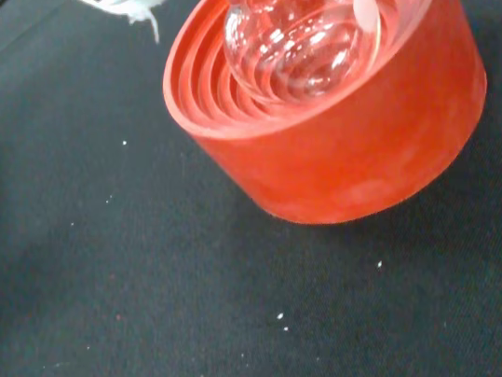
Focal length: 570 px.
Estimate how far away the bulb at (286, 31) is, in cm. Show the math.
Actual size ≈ 4.7 cm
Edges: (224, 31), (379, 31)
Size in the image = 379 - 224 = 155 px
Distance = focal length · actual size / size in the image = 570 · 4.7 / 155 = 17.3 cm
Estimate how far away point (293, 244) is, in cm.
18.9
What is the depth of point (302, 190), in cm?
17.2
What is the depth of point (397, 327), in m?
0.155
